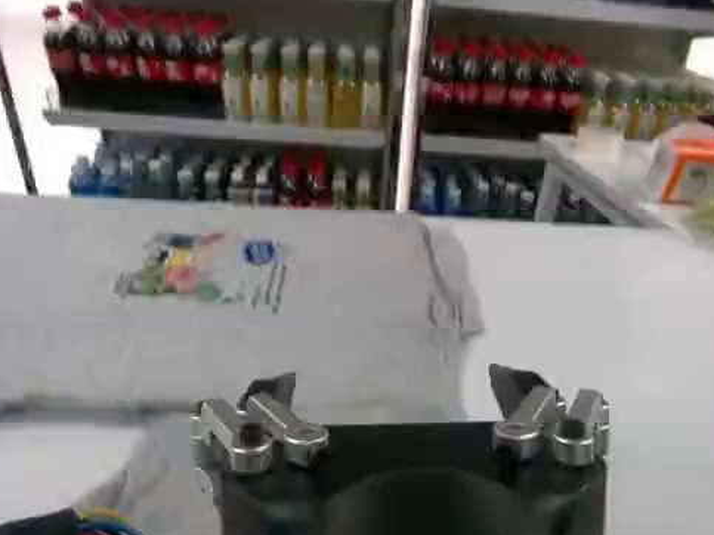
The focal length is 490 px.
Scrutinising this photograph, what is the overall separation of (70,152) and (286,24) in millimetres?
1093

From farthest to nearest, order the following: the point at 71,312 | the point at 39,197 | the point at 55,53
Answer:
the point at 55,53 > the point at 39,197 > the point at 71,312

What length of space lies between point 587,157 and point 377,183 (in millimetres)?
611

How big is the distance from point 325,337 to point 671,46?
1746 millimetres

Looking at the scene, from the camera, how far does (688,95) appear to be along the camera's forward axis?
129.9cm

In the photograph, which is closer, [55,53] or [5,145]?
[55,53]

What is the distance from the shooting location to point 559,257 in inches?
21.80

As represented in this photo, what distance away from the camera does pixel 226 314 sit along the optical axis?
418 mm

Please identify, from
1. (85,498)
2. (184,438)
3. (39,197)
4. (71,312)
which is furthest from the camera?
(39,197)

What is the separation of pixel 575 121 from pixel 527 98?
0.541 feet

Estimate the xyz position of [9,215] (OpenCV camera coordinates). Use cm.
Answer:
(-38.7, -5.8, 56.6)

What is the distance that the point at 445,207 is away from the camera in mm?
1411

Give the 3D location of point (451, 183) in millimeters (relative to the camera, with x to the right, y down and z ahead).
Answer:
(283, -247, 1449)

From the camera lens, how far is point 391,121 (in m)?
1.25

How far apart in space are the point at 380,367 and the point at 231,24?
4.748 feet

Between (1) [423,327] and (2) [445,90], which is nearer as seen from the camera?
(1) [423,327]

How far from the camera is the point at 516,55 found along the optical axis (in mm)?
1301

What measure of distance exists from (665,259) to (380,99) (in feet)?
2.96

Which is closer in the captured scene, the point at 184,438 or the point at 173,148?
the point at 184,438

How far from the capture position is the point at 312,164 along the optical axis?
4.669 ft

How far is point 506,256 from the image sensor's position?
1.801ft

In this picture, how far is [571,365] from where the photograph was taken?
38.1 cm

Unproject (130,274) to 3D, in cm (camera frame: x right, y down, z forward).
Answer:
(-21.0, 0.7, 46.6)
